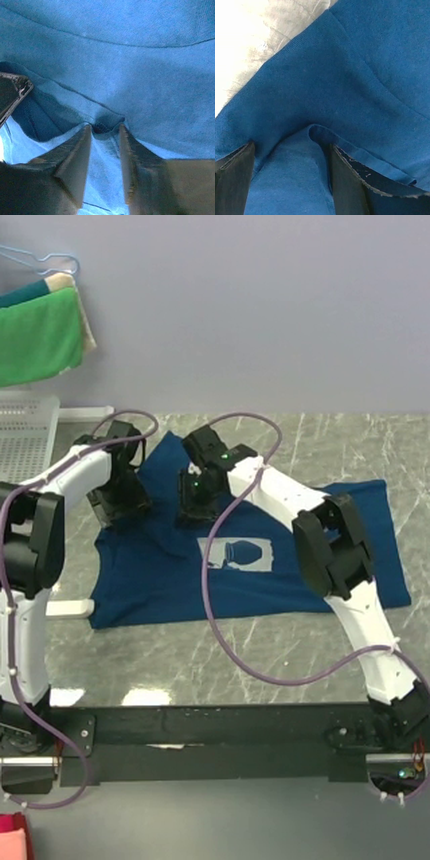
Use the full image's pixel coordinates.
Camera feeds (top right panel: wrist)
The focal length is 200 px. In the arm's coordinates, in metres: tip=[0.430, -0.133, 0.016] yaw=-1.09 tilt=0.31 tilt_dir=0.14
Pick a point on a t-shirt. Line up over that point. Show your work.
T-shirt: at (289, 193)
Going straight down, the gripper lands at: (290, 147)
Offset right in the picture ≈ -0.002 m
Offset up in the picture ≈ -0.055 m
Picture right, in the arm's axes = (cos(yaw), sin(yaw)) = (cos(-1.09), sin(-1.09)) = (0.462, -0.887)
Picture up, in the arm's axes = (-sin(yaw), cos(yaw)) = (0.887, 0.462)
Move = offset right · picture right + offset up · picture up = -0.002 · (0.462, -0.887) + (-0.055) · (0.887, 0.462) = (-0.050, -0.024) m
Goal = tip + move = (0.430, -0.133) + (-0.050, -0.024) = (0.380, -0.157) m
Distance to move = √((-0.050)² + (-0.024)²) = 0.055 m
Lined up before the move (within 0.02 m)? 0.055 ≥ 0.02, so no
